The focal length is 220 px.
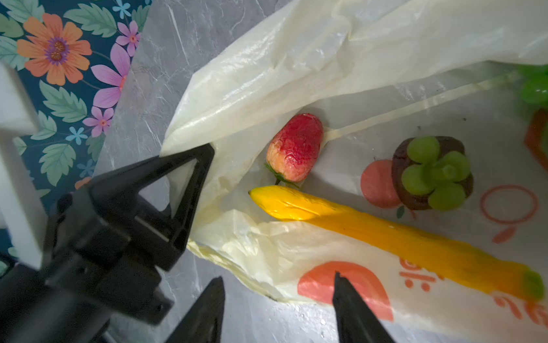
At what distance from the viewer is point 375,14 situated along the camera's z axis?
112 millimetres

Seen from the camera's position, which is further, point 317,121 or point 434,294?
point 317,121

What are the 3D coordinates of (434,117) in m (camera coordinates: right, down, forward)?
(0.148, -0.047, 0.200)

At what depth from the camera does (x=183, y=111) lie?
137mm

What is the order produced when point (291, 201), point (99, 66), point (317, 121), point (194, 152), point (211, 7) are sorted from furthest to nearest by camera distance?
1. point (99, 66)
2. point (211, 7)
3. point (317, 121)
4. point (291, 201)
5. point (194, 152)

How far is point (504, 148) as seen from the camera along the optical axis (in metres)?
0.178

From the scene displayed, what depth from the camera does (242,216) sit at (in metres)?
0.192

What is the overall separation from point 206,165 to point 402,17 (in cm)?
15.0

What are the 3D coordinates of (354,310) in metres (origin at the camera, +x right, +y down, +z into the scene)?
(0.027, 0.043, 0.074)

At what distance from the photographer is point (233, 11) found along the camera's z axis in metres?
0.315

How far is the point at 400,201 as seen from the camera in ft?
0.670

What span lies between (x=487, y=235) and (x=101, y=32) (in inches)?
24.74

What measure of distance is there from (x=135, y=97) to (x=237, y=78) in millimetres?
352

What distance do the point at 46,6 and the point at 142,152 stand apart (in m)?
0.267

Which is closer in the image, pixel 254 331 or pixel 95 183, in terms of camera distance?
pixel 95 183

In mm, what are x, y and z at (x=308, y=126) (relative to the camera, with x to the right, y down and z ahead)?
(35, -42, 216)

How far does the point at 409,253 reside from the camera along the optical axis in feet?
0.455

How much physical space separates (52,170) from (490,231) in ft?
2.129

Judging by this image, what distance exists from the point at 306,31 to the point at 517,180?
20.2 cm

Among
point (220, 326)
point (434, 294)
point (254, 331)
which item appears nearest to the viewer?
point (220, 326)

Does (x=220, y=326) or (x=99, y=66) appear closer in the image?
(x=220, y=326)

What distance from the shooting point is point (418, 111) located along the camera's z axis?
0.676 feet

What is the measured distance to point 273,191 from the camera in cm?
19.8
